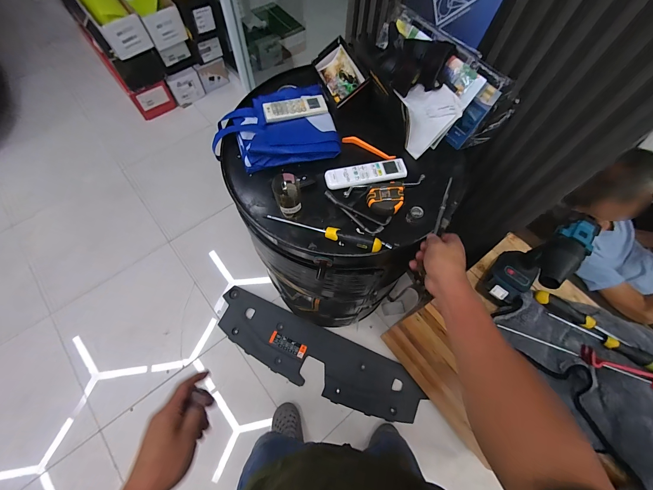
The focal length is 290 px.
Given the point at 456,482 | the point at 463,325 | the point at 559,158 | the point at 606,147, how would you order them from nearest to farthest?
the point at 463,325
the point at 606,147
the point at 559,158
the point at 456,482

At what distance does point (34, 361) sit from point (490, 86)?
2.139m

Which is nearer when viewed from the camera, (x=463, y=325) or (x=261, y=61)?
(x=463, y=325)

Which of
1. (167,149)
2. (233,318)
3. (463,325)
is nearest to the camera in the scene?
(463,325)

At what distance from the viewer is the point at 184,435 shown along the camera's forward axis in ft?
1.124

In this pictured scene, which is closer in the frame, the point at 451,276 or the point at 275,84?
the point at 451,276

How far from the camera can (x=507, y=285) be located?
2.105ft

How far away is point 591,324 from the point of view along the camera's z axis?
0.615 meters

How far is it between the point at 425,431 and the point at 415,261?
3.388ft

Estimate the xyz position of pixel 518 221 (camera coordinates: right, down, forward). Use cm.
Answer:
(52.9, -6.4, 79.4)

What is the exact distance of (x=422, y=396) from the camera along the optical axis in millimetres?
1227

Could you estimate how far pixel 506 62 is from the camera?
1.994 ft

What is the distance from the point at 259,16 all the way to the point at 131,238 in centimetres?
185.4

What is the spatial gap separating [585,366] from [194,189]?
210.7cm

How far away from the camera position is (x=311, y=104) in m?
0.719

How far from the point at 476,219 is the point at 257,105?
2.286ft

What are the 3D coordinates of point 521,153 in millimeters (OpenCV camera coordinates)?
(468, -218, 695)

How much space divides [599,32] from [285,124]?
23.19 inches

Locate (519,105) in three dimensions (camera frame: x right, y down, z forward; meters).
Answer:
(0.423, -0.303, 0.634)

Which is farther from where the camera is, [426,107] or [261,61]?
[261,61]

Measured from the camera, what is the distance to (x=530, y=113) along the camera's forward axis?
0.628 meters

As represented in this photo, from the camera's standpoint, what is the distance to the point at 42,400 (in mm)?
1477

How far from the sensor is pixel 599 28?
1.576 ft
